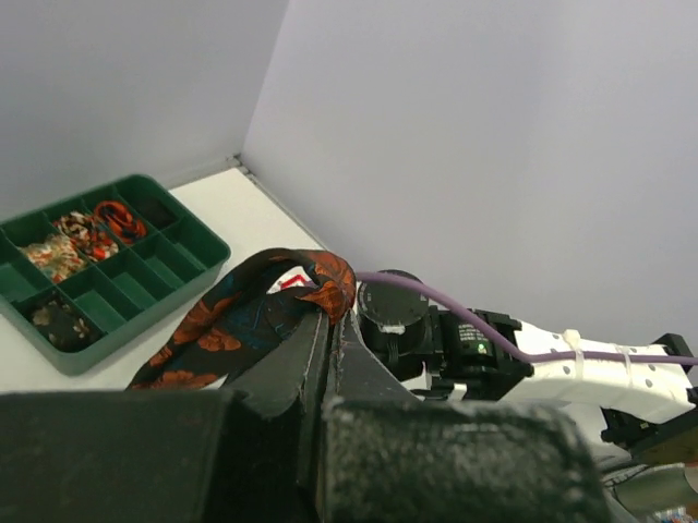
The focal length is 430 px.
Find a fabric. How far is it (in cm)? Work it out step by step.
Pixel: (129, 229)
Edge pixels: (100, 203), (139, 238)
Apparent size = √((139 − 100)² + (238 − 203)²) = 52 px
Actual size ≈ 8.8 cm
Depth = focal length × actual size / apparent size = 430 × 8.8 / 52 = 72.8 cm
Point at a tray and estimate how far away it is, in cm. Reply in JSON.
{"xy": [122, 293], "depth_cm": 63.4}
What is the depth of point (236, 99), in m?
0.910
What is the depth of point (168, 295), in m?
0.635
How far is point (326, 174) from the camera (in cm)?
95.4
